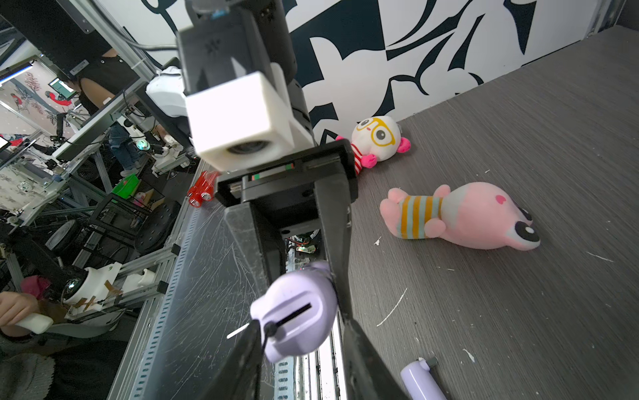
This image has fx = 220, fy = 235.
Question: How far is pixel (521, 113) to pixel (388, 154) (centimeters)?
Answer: Somewhere around 27.6 centimeters.

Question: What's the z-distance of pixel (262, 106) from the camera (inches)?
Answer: I'd estimate 2.9 inches.

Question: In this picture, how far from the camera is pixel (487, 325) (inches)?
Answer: Depth: 12.3 inches.

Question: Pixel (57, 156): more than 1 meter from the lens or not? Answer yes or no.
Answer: No.

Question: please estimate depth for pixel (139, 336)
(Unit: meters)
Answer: Somewhere near 0.604 meters.

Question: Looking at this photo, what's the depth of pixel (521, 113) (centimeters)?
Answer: I'd say 47.0 centimeters.

